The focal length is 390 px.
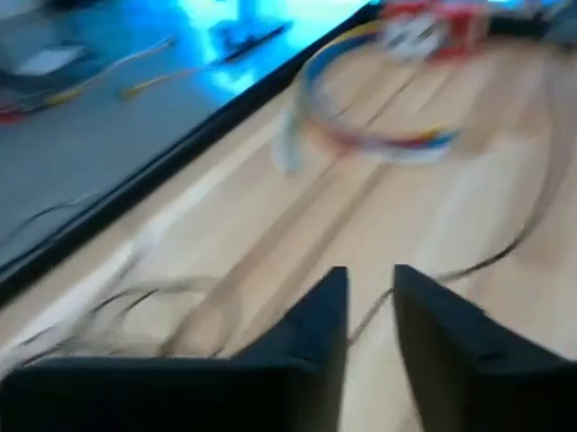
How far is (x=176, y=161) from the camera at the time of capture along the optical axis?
1.387 ft

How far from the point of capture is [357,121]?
17.28 inches

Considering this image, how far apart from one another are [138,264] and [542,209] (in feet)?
1.10

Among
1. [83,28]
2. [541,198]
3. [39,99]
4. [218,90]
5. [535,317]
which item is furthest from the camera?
[83,28]

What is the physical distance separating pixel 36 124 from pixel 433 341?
115.59 inches

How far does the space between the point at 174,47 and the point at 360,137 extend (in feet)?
10.30

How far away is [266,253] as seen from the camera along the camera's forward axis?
1.046 feet

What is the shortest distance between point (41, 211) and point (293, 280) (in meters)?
1.87

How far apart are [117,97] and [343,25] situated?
2.37 m

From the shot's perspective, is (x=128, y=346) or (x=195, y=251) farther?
(x=195, y=251)

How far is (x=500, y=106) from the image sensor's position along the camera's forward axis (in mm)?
412

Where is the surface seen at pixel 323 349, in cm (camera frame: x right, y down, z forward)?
(0.6, 2.1, 6.0)

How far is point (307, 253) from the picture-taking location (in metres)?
0.31

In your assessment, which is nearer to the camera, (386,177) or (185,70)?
(386,177)

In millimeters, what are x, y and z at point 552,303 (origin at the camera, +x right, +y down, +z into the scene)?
(175, 58, 240)

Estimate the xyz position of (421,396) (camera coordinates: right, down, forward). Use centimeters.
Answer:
(2.7, 3.6, 7.5)

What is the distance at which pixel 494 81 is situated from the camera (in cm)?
45.4

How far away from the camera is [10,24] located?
11.601ft

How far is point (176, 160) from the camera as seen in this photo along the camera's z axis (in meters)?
0.42

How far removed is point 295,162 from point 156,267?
16.7 centimetres

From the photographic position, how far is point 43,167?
6.880 feet

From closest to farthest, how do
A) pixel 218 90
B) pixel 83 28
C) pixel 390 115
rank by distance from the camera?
pixel 390 115, pixel 218 90, pixel 83 28

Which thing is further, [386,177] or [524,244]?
[386,177]
